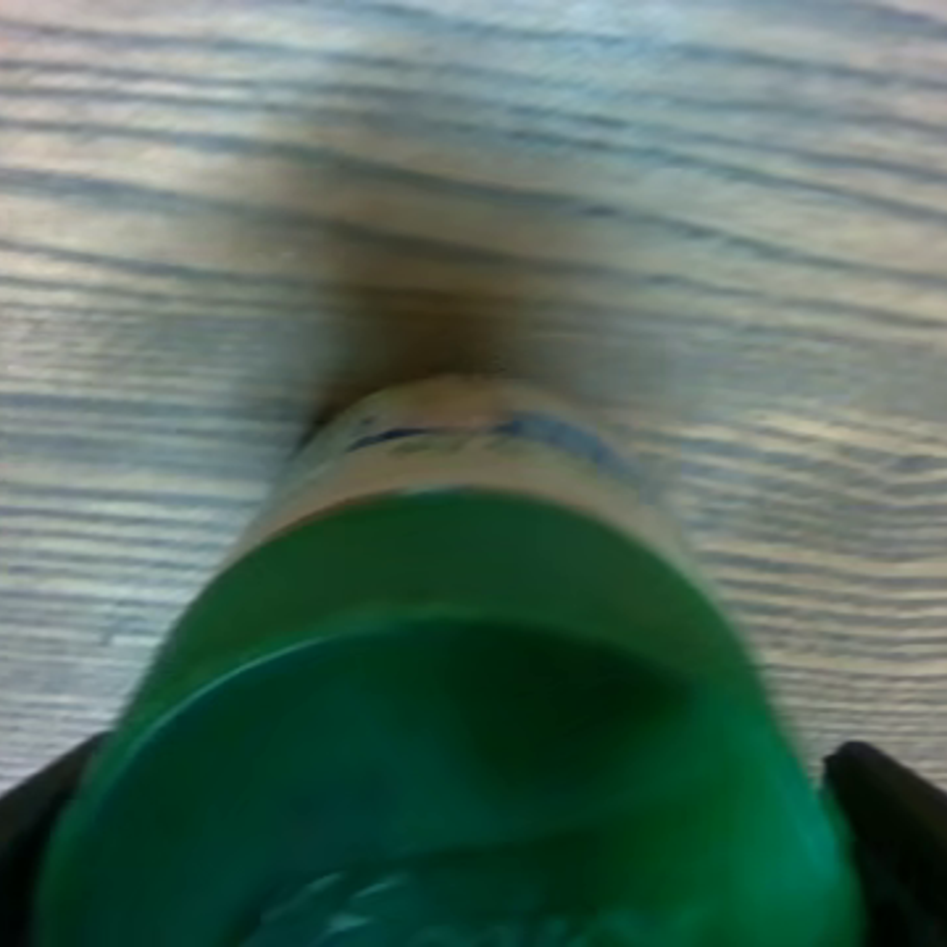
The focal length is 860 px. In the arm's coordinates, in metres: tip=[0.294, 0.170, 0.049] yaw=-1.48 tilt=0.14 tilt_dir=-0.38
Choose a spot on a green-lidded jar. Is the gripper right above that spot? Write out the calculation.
Green-lidded jar: at (445, 751)
Going straight down, the gripper lands at: (485, 573)
Gap right in the picture ≈ -0.006 m
Gap up in the picture ≈ 0.023 m (as if seen from straight overhead; perspective puts the point's pixel below the landing spot)
Picture right, in the arm's axes = (cos(yaw), sin(yaw)) = (cos(-1.48), sin(-1.48)) = (0.091, -0.996)
Picture up, in the arm's axes = (-sin(yaw), cos(yaw)) = (0.996, 0.091)
Move = gap right × picture right + gap up × picture up = -0.006 × (0.091, -0.996) + 0.023 × (0.996, 0.091) = (0.022, 0.008) m
Goal = tip + move = (0.294, 0.170) + (0.022, 0.008) = (0.316, 0.178) m
Length of the move = √(0.022² + 0.008²) = 0.023 m
Lined up (within 0.02 m)? 0.023 ≥ 0.02, so no
